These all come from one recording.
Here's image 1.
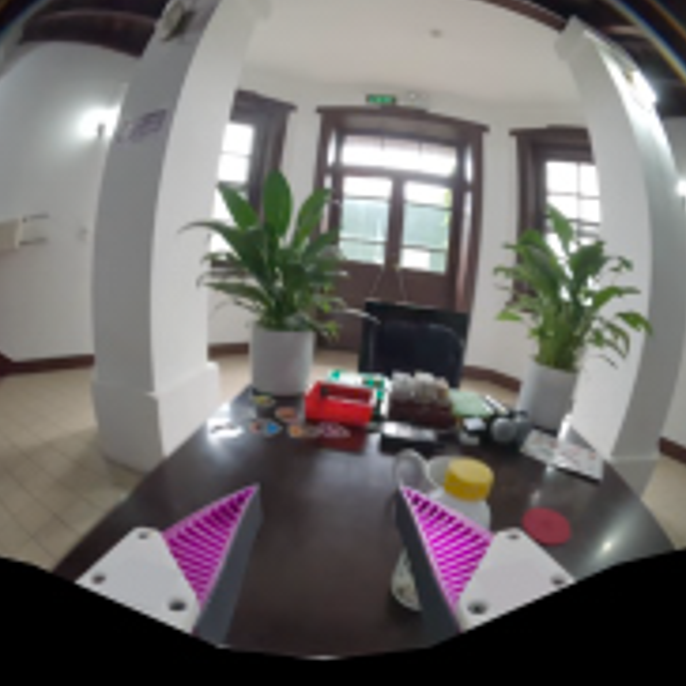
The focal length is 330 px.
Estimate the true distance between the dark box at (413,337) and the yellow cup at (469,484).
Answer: 990 millimetres
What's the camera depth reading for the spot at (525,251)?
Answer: 699 millimetres
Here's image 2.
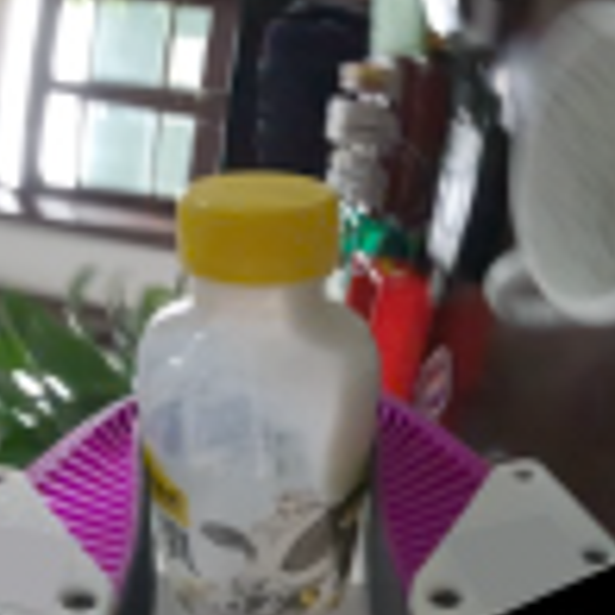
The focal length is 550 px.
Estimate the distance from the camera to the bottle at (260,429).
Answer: 105 millimetres
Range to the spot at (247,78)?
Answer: 994 millimetres
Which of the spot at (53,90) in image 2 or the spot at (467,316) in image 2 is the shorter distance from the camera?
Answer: The spot at (467,316) in image 2
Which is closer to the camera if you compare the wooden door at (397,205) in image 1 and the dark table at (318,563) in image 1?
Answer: The dark table
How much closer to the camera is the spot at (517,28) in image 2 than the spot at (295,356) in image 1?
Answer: 434 millimetres
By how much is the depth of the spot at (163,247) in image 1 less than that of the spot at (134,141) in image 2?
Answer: 2146 millimetres
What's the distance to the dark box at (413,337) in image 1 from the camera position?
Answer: 1190 millimetres
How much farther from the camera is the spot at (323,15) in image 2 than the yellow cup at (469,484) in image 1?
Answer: 613 millimetres
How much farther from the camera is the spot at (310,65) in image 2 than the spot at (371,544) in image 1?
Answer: 534 millimetres
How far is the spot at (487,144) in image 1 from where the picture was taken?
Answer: 2889 millimetres
